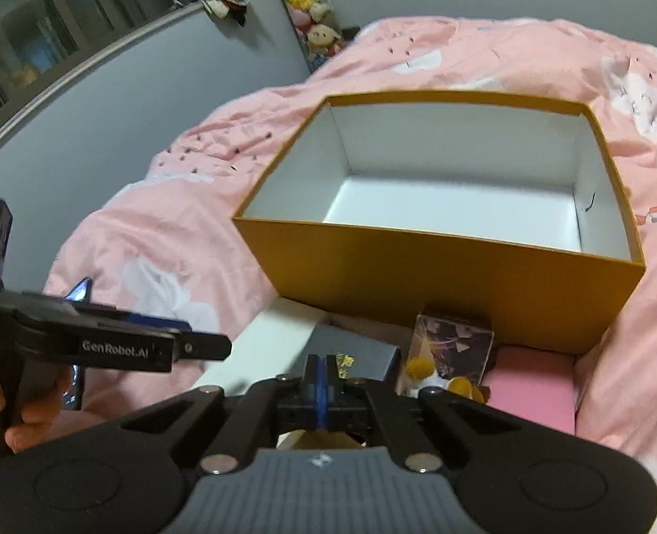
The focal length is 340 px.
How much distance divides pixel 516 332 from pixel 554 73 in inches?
15.92

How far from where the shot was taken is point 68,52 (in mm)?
923

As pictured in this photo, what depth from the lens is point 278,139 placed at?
1.822ft

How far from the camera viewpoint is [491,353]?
25.8 centimetres

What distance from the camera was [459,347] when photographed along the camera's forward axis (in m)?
0.229

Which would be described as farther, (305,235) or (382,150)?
(382,150)

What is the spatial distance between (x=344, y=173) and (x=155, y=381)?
12.99 inches

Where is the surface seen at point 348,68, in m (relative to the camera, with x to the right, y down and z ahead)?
(0.044, -0.432, 0.671)

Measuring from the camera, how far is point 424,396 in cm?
8.5

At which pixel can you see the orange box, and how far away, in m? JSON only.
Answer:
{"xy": [445, 273], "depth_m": 0.217}

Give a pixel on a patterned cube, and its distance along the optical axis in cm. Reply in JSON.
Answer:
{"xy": [453, 345], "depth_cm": 23.0}

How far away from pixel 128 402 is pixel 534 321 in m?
0.325

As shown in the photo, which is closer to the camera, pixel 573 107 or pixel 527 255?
pixel 527 255

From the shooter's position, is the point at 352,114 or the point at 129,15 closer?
the point at 352,114

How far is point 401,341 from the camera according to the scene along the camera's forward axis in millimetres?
285

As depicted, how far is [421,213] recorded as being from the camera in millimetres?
377

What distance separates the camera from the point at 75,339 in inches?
4.94

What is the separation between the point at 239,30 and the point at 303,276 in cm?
179.3

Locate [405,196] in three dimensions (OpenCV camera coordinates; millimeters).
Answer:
(91, -84, 400)
